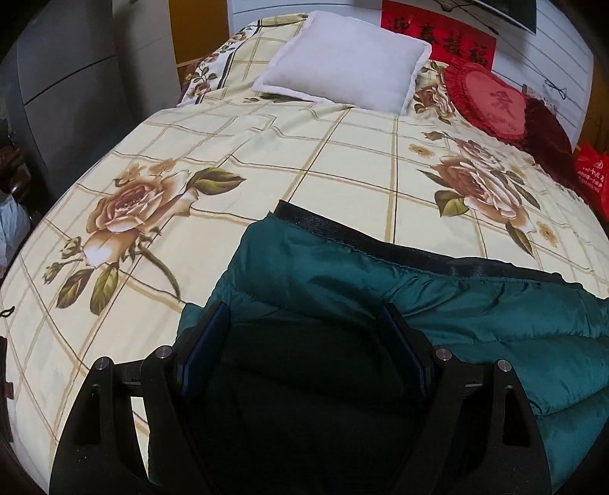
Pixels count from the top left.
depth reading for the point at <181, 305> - 15.9 cm
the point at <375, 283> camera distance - 11.4 cm
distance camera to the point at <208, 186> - 25.3 cm
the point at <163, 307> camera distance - 15.7 cm
